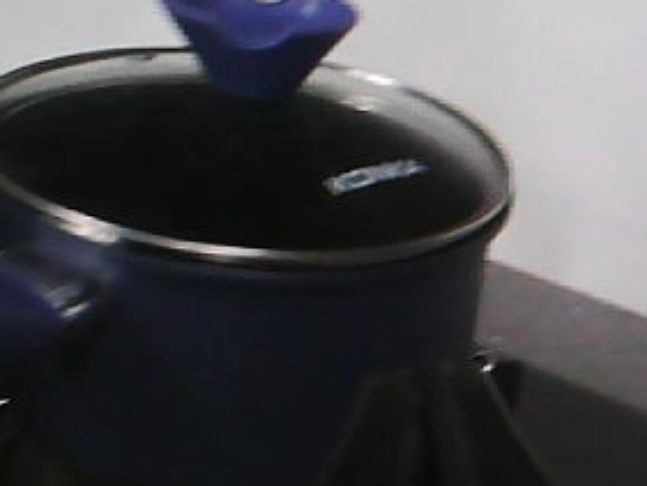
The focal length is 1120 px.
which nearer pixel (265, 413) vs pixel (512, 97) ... Pixel (265, 413).
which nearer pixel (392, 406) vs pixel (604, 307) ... Pixel (392, 406).
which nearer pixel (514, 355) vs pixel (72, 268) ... Pixel (72, 268).
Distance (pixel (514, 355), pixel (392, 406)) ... 44 cm.
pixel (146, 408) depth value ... 31 cm.
